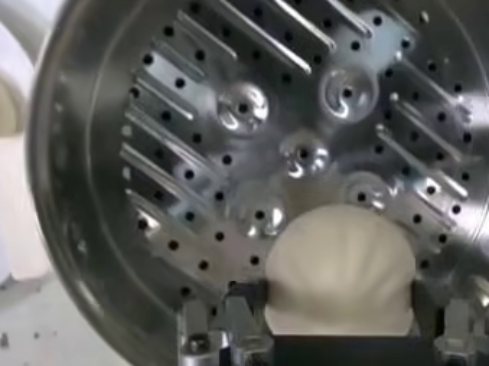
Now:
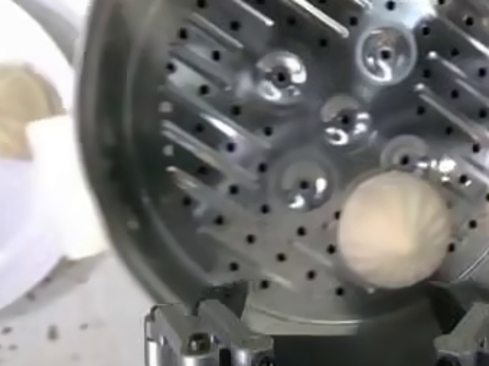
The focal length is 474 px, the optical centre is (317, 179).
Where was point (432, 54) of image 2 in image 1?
[393, 95]
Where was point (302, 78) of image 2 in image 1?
[264, 111]
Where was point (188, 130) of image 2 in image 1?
[147, 154]
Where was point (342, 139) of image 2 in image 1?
[298, 171]
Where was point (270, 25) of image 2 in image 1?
[235, 57]
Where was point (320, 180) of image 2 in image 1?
[277, 211]
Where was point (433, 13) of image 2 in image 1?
[397, 56]
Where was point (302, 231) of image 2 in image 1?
[255, 260]
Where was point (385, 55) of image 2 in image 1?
[347, 94]
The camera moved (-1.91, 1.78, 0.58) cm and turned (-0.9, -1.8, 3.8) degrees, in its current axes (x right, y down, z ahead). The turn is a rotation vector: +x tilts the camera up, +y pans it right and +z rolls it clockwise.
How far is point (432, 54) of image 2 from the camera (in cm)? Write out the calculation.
In image 1: (393, 95)
Lens distortion: small
Corrected for the turn = (393, 95) rotated by (0.9, 1.8, -3.8) degrees = (403, 81)
Parallax in x = 403 - 432 = -29 px
Pixels from centre = 403 - 317 = 86 px
Depth = (focal length * move right - pixels from centre * move ahead) / parallax = (474 * (-1.91) - 86 * 0.58) / (-29) = (-905.34 - 49.88) / (-29) = -955.22 / (-29) = 32.9 cm
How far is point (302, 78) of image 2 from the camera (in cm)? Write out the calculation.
In image 1: (264, 111)
Lens distortion: small
Corrected for the turn = (264, 111) rotated by (0.9, 1.8, -3.8) degrees = (274, 107)
Parallax in y = 107 - 78 = 29 px
Pixels from centre = 107 - 179 = -72 px
Depth = (focal length * move down - pixels from centre * move ahead) / parallax = (474 * 1.78 - (-72) * 0.58) / 29 = (843.72 - (-41.76)) / 29 = 885.48 / 29 = 30.5 cm
